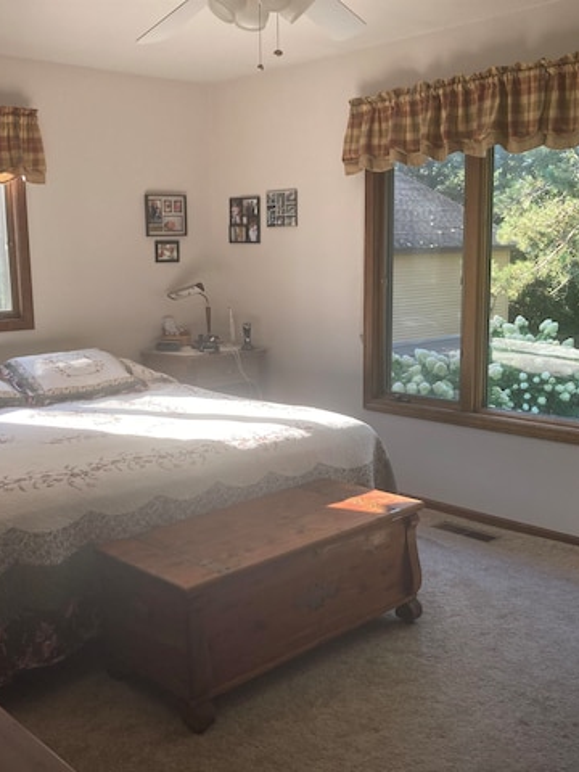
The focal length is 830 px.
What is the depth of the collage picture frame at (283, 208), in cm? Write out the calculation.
Edges: (281, 188), (281, 227)
Actual size ≈ 23.0 cm
Size in pixels = 227 - 188 = 39 px
Distance from the camera = focal length * actual size / size in pixels = 830 * 23.0 / 39 = 489.5 cm
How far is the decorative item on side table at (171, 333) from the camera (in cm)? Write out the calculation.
Edges: (156, 341), (192, 341)
Actual size ≈ 21.9 cm
Size in pixels = 192 - 156 = 36 px
Distance from the camera = focal length * actual size / size in pixels = 830 * 21.9 / 36 = 504.9 cm
